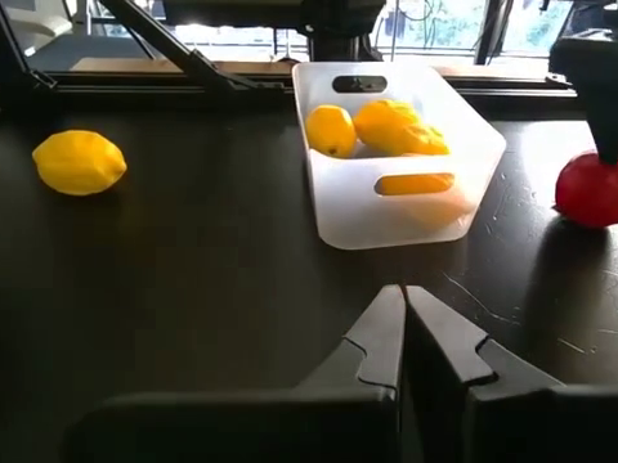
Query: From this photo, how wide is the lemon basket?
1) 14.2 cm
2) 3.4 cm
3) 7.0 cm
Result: 1)
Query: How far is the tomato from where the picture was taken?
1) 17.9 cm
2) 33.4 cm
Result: 2)
